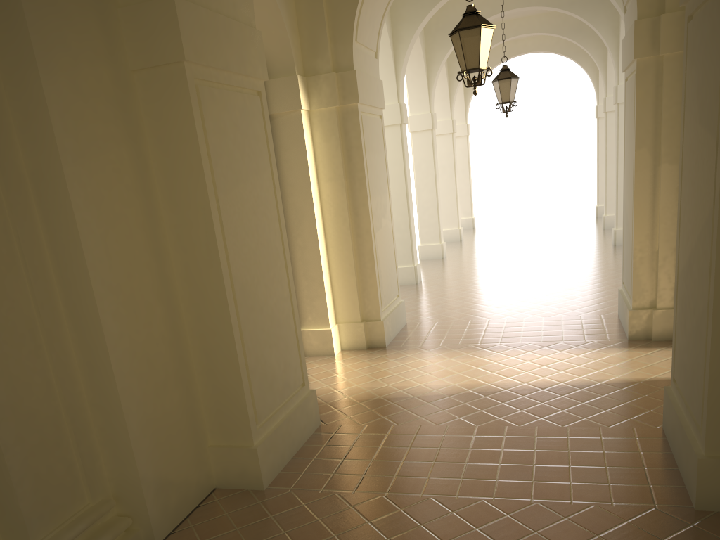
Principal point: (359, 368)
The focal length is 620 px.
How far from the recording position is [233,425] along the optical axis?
5.53 meters

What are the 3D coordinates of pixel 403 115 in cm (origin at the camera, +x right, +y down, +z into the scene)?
(96, -554, 1350)

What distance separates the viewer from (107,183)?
4.43 metres

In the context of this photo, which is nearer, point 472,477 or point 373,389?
point 472,477

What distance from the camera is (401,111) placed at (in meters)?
13.5

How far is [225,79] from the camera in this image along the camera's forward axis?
16.9 ft

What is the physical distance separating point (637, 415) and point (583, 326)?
11.6 ft

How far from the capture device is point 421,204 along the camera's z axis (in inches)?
698

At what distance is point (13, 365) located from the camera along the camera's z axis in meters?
4.04

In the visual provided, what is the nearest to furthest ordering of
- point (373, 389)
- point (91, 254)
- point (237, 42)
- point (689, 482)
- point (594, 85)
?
point (91, 254) < point (689, 482) < point (237, 42) < point (373, 389) < point (594, 85)

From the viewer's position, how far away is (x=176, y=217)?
5022 millimetres

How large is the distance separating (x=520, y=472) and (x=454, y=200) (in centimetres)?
1722

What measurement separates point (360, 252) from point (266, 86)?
2632mm

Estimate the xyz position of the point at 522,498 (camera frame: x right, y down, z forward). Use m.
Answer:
(1.31, 1.05, 4.96)

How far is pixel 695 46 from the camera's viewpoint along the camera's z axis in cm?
446

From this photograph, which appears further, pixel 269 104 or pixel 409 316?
pixel 409 316

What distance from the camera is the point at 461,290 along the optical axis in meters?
13.3

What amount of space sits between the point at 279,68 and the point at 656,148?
5.06m

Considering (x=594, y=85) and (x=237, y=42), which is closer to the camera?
(x=237, y=42)

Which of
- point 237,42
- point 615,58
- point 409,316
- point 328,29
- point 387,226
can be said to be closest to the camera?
point 237,42

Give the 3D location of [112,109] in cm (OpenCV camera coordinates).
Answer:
(-181, -189, 449)

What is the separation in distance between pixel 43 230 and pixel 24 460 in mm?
1569

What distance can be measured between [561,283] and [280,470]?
8.81m
